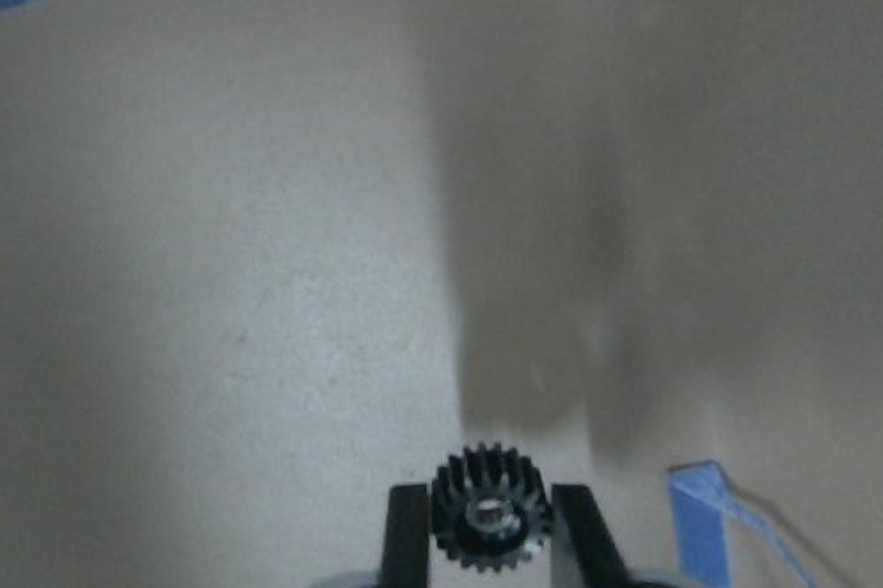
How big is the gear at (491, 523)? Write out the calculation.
True span ≈ 2.2 cm
Endpoints: (491, 448), (491, 569)
Apparent span = 569 - 448 = 121 px
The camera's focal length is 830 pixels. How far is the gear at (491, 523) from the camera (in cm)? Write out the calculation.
Depth = focal length · true span / apparent span = 830 · 2.2 / 121 = 15.1 cm
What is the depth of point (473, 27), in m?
0.158
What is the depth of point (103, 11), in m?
0.169
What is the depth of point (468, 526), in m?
0.155
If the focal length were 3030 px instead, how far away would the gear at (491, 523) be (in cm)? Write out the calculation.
Depth = focal length · true span / apparent span = 3030 · 2.2 / 121 = 55.1 cm
